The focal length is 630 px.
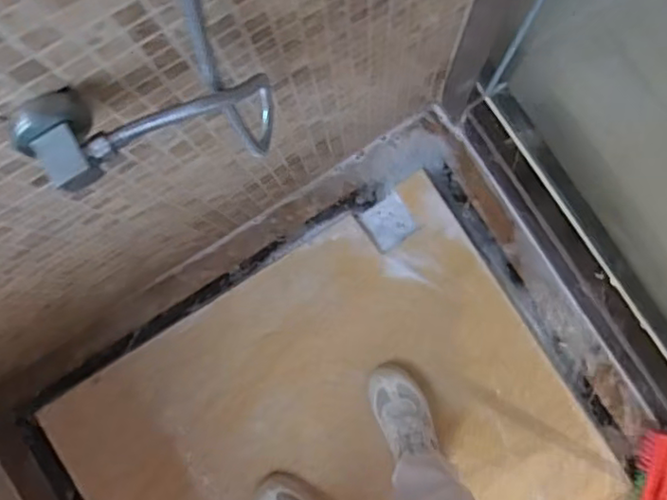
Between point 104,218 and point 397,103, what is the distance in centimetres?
53.8

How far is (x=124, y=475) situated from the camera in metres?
1.25

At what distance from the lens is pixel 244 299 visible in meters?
1.27

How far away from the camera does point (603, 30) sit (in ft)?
4.03

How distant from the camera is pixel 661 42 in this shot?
1196mm

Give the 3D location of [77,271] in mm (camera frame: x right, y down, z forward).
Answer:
(-366, 29, 956)

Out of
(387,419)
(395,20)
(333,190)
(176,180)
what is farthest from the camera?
(333,190)

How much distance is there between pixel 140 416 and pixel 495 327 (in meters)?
0.70

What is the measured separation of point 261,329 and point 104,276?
12.79 inches

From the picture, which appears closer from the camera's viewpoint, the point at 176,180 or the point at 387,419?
the point at 176,180

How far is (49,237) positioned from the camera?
780mm

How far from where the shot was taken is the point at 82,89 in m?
0.53

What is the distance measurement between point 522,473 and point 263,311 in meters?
0.58

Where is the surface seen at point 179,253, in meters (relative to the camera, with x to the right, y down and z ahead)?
(-0.277, 0.004, 1.191)

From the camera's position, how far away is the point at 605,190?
129.3 centimetres

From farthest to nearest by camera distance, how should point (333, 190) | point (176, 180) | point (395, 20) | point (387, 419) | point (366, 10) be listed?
1. point (333, 190)
2. point (387, 419)
3. point (176, 180)
4. point (395, 20)
5. point (366, 10)

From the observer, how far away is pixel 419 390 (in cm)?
120.6

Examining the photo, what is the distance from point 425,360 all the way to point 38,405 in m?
0.75

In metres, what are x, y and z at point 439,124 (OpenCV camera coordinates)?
(0.219, -0.258, 1.273)

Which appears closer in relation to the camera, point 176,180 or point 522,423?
point 176,180

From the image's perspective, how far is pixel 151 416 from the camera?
1.26m

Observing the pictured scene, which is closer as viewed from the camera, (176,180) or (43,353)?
(176,180)

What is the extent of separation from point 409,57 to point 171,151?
1.272 ft
